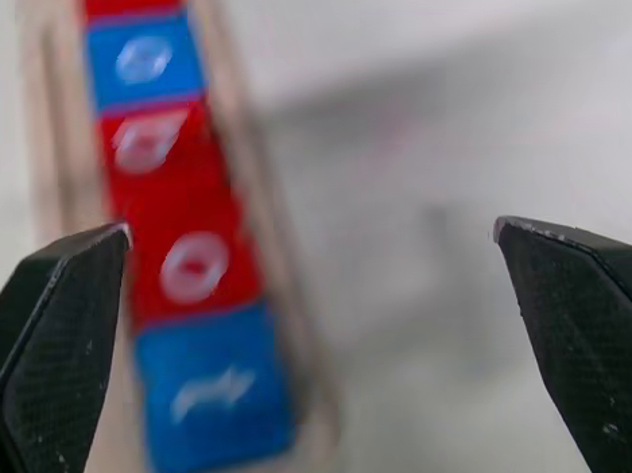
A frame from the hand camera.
The real-world width of the blue block at (217, 404) is close to 2.9 centimetres.
